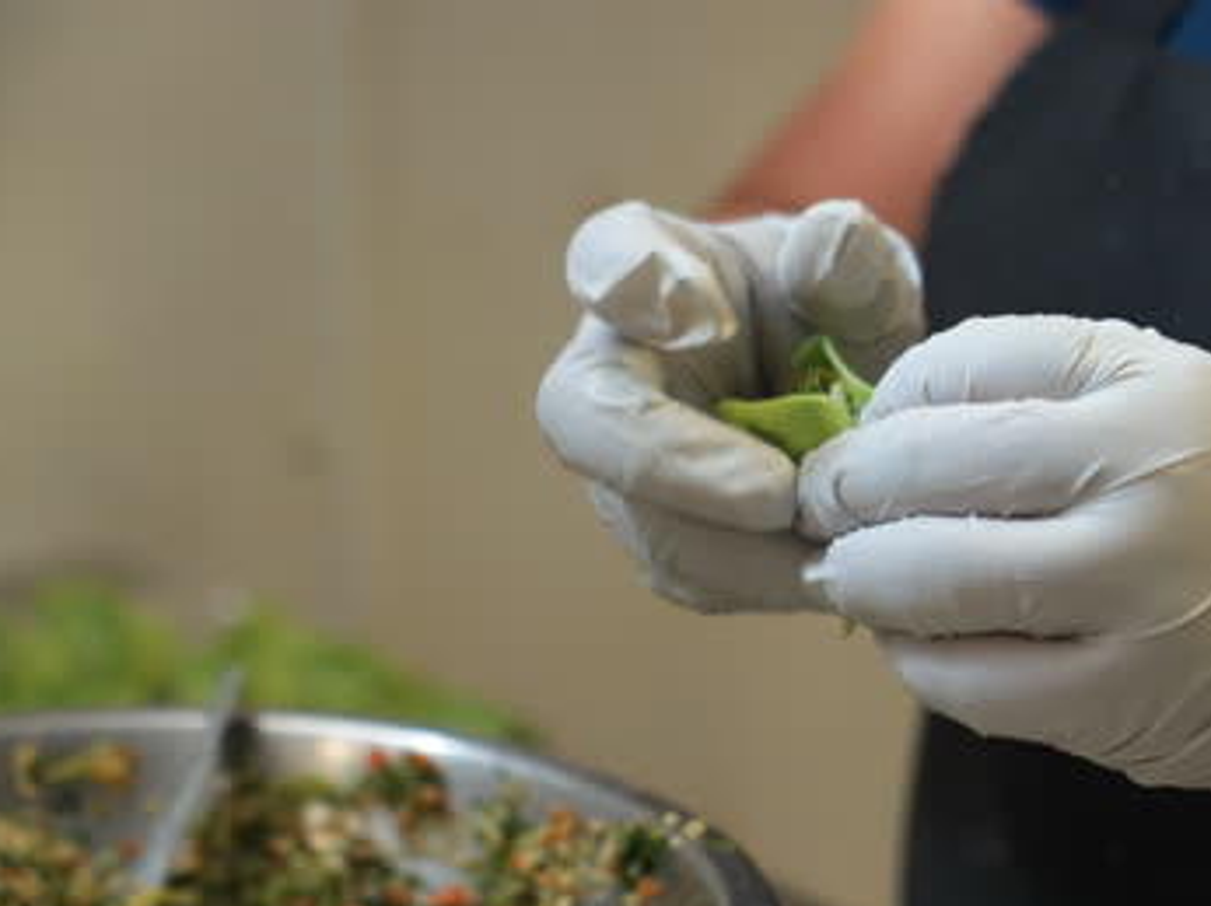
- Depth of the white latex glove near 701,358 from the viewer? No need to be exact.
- I'd estimate 816 millimetres.
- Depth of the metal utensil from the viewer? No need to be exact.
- I'd estimate 878 millimetres.
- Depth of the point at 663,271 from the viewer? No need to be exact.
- I'd estimate 786 millimetres.
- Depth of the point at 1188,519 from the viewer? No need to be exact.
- I'd estimate 676 millimetres.
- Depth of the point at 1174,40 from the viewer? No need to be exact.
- I'd estimate 889 millimetres.
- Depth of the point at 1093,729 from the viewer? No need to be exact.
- I'd estimate 698 millimetres.
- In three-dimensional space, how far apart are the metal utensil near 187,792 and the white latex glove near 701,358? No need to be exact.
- approx 205 millimetres
